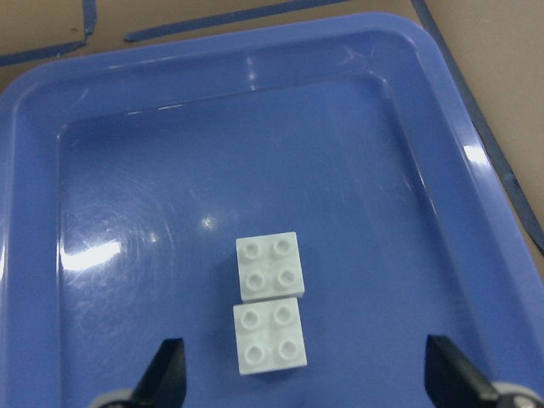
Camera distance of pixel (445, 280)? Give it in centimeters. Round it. That's 22 centimeters.
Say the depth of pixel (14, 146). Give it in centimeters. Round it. It's roughly 22 centimeters from the lens.
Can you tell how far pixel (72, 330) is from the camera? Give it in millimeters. That's 210 millimeters.
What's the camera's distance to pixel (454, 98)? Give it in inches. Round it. Depth: 9 inches.
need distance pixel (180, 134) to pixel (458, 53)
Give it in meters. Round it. approx 0.20 meters
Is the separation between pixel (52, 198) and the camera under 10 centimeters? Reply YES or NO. NO
